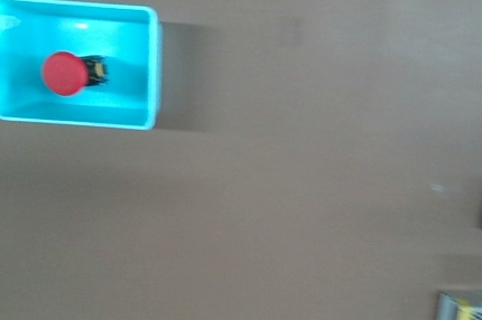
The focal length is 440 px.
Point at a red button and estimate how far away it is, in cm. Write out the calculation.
Location: (64, 69)
Edges: (49, 88), (80, 58)
Apparent size = √((80 - 49)² + (88 - 58)²) = 43 px
Actual size ≈ 3.8 cm
Distance from the camera = focal length · actual size / apparent size = 440 · 3.8 / 43 = 38.9 cm
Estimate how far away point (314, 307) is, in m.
0.54
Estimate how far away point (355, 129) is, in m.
0.48
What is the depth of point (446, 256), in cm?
52.5
